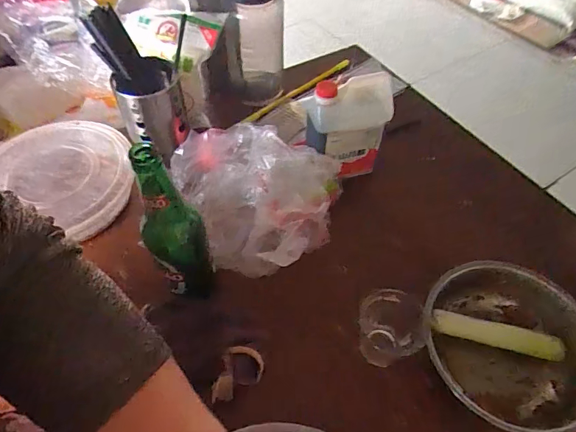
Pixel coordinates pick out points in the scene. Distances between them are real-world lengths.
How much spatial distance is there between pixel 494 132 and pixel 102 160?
164.3 cm

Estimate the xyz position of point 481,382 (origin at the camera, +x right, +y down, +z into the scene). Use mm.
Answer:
(238, 204, 504)

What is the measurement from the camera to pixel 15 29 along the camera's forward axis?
4.468 ft

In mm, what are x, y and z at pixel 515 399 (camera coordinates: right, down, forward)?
(275, 222, 496)

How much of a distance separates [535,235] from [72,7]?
4.894ft

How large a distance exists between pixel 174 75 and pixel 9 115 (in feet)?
3.445

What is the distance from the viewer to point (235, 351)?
0.482 meters

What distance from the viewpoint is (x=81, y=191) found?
591mm

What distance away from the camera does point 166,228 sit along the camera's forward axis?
0.418 m

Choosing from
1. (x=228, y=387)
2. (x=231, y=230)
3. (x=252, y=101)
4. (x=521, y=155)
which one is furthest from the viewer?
(x=521, y=155)

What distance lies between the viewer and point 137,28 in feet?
2.210

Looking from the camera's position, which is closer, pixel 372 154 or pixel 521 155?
pixel 372 154

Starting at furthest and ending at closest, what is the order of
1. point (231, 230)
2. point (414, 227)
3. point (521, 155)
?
point (521, 155), point (414, 227), point (231, 230)

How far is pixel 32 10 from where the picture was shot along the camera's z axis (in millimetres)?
1382

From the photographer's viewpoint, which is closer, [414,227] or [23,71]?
[414,227]

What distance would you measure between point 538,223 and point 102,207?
2.730 ft

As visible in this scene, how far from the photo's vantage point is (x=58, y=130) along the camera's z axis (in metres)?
0.657

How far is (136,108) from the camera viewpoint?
0.575 m

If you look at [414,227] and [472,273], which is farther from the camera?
[414,227]

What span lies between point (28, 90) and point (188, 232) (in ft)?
4.088

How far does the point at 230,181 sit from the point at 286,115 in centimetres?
19.9

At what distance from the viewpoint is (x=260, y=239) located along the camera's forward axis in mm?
557

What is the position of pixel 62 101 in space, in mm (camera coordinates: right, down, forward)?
(-745, -379, 1358)
